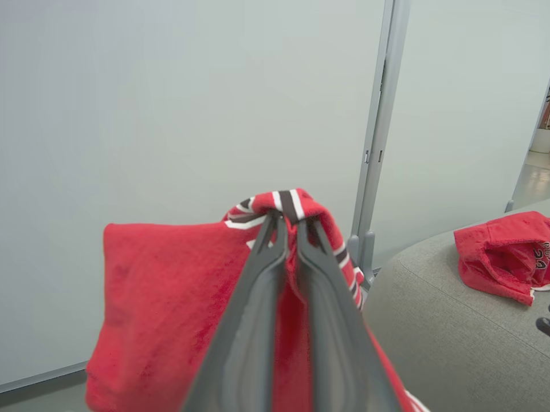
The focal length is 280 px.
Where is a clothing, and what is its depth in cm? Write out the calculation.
Location: (518, 249)
Edges: (501, 295), (523, 212)
Size in the image = √((523 - 501)² + (295 - 212)²) = 86 px
Physical size ≈ 13.8 cm
Depth = focal length · physical size / size in the image = 280 · 13.8 / 86 = 44.9 cm
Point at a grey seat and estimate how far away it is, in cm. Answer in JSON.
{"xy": [474, 358], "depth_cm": 40.9}
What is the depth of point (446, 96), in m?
0.855
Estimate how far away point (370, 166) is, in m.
0.810
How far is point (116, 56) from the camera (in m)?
0.423
